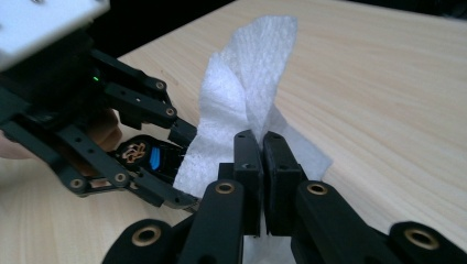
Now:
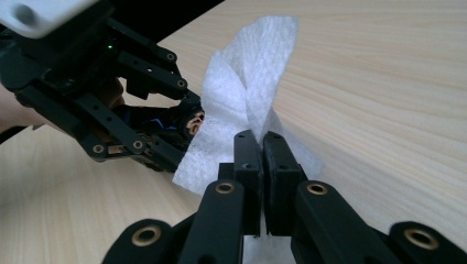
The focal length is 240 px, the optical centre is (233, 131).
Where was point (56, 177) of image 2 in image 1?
[40, 192]
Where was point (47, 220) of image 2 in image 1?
[28, 252]
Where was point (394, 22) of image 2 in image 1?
[436, 69]
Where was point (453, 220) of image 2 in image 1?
out of view
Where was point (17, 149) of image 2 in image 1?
out of view
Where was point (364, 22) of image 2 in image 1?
[401, 61]
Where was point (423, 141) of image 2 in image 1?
out of view
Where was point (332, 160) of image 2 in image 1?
hidden
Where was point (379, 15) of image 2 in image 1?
[418, 57]
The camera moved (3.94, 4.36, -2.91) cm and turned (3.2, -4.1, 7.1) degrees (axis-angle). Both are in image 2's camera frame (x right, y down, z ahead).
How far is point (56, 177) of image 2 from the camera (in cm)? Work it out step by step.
In image 1: (40, 192)
Lens distortion: small
With the camera's turn undone = (40, 192) rotated by (-3.2, 4.1, -7.1) degrees = (73, 225)
Shift in y = 225 - 177 = 48 px
Pixels from centre = 225 - 131 = 94 px
Depth = (focal length * move down - pixels from centre * move ahead) / shift = (240 * 4.36 - 94 * (-2.91)) / 48 = (1046.4 - (-273.54)) / 48 = 1319.94 / 48 = 27.5 cm
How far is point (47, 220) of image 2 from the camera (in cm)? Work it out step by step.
In image 1: (28, 252)
Lens distortion: small
With the camera's turn undone = (28, 252) rotated by (-3.2, 4.1, -7.1) degrees = (67, 285)
Shift in y = 285 - 220 = 65 px
Pixels from centre = 285 - 131 = 154 px
Depth = (focal length * move down - pixels from centre * move ahead) / shift = (240 * 4.36 - 154 * (-2.91)) / 65 = (1046.4 - (-448.14)) / 65 = 1494.54 / 65 = 23.0 cm
